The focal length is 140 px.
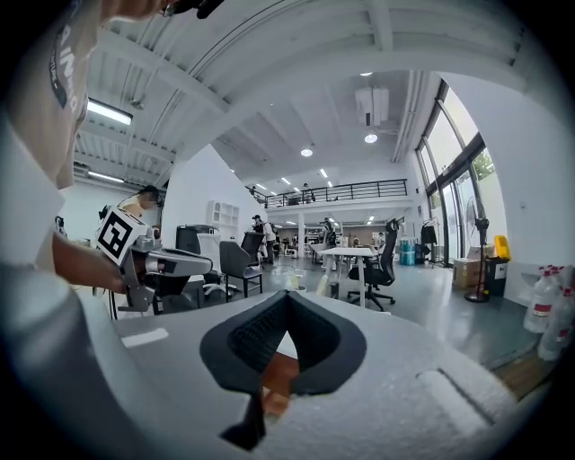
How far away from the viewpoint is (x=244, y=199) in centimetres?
468.6

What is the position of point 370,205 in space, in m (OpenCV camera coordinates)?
(3.567, -0.921, 5.254)

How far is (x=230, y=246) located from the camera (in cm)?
140.3

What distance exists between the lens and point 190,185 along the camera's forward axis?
8.564 feet

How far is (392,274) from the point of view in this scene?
1331mm

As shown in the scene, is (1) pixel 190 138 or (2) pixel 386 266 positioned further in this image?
(1) pixel 190 138

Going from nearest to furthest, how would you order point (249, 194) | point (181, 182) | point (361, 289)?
point (361, 289)
point (181, 182)
point (249, 194)

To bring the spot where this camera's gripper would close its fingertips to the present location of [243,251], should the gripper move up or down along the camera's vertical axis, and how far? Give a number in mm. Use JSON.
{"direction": "down", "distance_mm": 208}

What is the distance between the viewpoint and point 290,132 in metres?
5.29

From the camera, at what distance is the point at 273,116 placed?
14.885ft

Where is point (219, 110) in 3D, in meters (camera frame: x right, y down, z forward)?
(-0.827, -1.427, 1.248)

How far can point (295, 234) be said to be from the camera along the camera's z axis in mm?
7010

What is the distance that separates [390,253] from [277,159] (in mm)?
7282

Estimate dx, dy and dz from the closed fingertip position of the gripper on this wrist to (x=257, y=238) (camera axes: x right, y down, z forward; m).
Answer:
(-0.502, 0.147, 2.157)

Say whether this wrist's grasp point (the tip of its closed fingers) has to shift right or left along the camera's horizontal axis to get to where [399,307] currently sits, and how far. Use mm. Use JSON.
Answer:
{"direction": "right", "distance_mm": 1424}

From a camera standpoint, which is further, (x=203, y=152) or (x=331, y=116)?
(x=331, y=116)

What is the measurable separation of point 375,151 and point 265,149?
534.9 cm

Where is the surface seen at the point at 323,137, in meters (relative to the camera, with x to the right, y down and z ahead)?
(1.620, -3.950, 5.295)

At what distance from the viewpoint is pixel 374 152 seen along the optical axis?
5225 mm

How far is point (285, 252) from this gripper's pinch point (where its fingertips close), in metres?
6.49

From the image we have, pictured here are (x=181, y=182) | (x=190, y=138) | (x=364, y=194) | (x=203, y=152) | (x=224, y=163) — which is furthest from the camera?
(x=364, y=194)

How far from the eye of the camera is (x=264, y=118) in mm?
4623

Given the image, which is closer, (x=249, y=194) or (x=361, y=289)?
(x=361, y=289)

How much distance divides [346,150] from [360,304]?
6.65 m

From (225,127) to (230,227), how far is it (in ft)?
9.53

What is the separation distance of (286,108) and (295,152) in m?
2.51

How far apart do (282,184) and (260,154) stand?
216.4 cm
